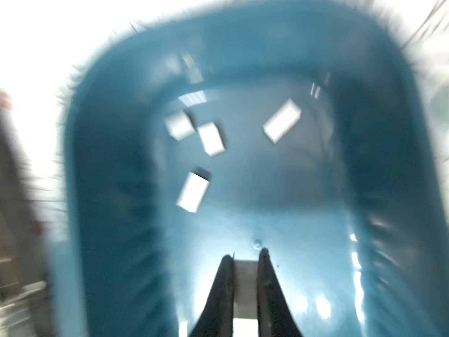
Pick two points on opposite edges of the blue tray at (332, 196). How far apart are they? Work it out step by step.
Actual span ~ 16.0 cm
Opposite edges: (66, 167), (433, 167)
Span in the image = 433 - 66 = 367 px
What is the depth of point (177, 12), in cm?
16.0
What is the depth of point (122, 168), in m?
0.12
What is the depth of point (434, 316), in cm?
8.8
